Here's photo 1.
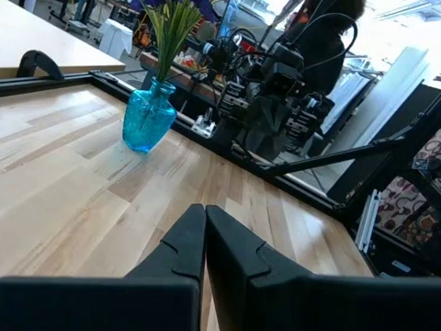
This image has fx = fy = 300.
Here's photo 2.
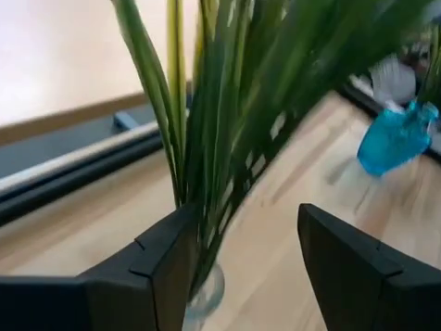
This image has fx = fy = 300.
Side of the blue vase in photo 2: right.
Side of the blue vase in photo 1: left.
